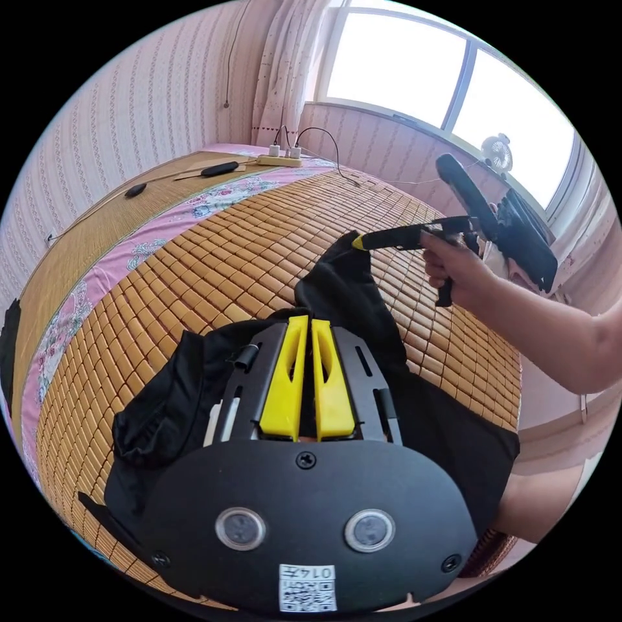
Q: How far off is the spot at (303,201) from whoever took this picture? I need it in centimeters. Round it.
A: Somewhere near 47 cm.
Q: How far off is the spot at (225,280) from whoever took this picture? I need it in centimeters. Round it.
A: Somewhere near 29 cm.
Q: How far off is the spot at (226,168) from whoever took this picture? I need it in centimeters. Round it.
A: Somewhere near 55 cm.
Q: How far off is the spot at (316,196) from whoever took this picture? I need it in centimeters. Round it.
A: Somewhere near 50 cm.
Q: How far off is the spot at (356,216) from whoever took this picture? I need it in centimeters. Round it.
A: Somewhere near 47 cm.
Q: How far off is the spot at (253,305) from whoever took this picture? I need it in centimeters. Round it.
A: Somewhere near 27 cm.
